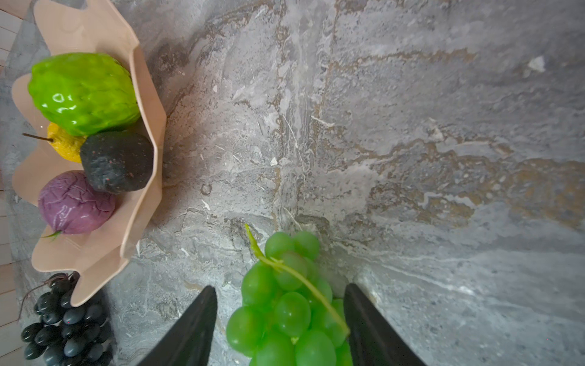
1. Moving the fruit bowl at <92, 29> away from the photo's centre by pulling: which side is the puller on, right or left?
left
2. To centre the dark avocado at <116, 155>, which direction would be counterproductive to pan, left or right?
right
3. With col = 1 - int(2 * x / width), which index would the dark avocado get, column 1 or column 0?
column 1
